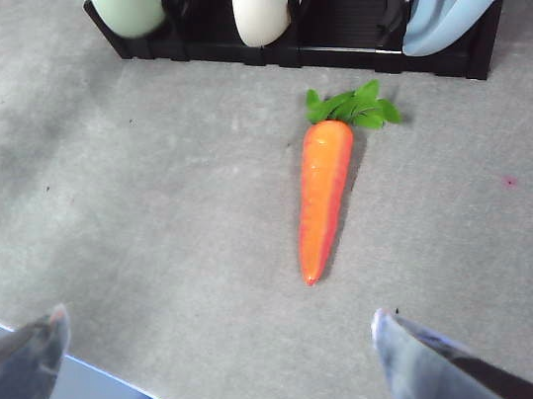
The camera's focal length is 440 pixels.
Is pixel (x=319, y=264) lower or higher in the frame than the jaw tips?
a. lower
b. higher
b
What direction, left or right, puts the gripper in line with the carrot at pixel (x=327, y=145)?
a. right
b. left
a
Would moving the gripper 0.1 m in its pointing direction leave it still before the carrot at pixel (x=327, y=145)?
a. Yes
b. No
a
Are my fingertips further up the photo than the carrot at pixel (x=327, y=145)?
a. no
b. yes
a
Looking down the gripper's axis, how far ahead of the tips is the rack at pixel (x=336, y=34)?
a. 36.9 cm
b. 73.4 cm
a
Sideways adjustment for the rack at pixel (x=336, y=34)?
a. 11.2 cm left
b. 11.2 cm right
b
